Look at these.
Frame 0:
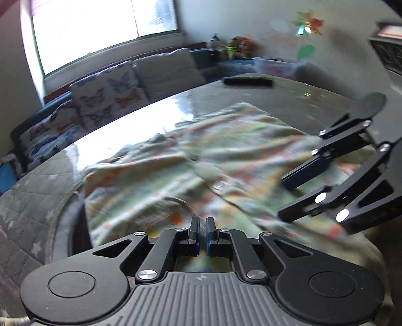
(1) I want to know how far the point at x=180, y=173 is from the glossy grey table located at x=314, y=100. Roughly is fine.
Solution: That's roughly 16 in.
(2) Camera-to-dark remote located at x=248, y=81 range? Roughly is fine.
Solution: Around 20 in.
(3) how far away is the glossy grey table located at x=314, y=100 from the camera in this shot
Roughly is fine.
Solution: It's about 15 in away.
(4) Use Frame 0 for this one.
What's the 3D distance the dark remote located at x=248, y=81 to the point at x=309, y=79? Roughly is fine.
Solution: Somewhere around 50 in.
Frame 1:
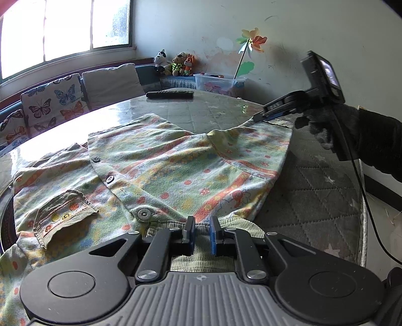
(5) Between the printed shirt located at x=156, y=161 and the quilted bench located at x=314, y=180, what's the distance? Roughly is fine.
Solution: That's roughly 9 in.
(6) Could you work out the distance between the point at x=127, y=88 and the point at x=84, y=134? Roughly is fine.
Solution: Around 63 in, point to point.
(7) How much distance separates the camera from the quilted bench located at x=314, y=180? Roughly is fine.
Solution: Close to 10 in.
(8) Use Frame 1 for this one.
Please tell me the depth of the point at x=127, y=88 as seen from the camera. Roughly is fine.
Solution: 64 in, roughly.
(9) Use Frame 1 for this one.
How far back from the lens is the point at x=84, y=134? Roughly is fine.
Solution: I'd estimate 14 in.
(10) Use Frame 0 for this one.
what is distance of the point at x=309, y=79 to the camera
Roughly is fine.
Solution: Approximately 51 in.
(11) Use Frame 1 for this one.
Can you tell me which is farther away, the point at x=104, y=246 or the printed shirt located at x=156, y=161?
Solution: the printed shirt located at x=156, y=161
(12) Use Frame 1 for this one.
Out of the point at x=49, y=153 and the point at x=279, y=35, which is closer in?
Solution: The point at x=49, y=153 is closer to the camera.
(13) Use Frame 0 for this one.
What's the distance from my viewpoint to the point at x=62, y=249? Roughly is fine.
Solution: The depth is 7 in.
